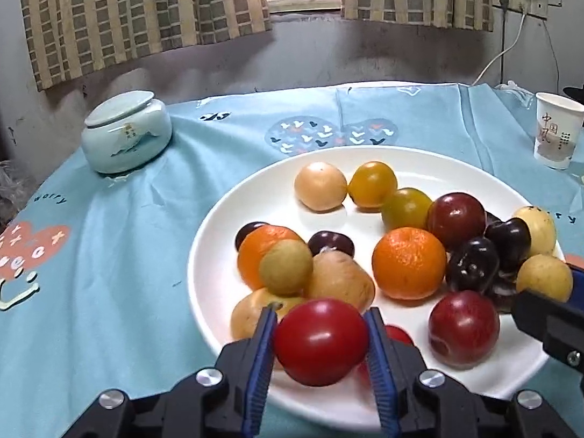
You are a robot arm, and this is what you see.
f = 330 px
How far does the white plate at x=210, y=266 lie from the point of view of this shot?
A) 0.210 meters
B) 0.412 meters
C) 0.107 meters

A

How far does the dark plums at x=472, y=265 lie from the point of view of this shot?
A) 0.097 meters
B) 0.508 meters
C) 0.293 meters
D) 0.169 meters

D

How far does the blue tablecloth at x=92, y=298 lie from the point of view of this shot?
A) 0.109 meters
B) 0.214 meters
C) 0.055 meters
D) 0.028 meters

B

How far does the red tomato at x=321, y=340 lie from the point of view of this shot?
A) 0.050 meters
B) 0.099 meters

B

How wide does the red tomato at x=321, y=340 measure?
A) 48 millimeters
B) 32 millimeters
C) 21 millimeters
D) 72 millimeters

B

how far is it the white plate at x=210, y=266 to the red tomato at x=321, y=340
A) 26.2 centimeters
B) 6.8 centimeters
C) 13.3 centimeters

C

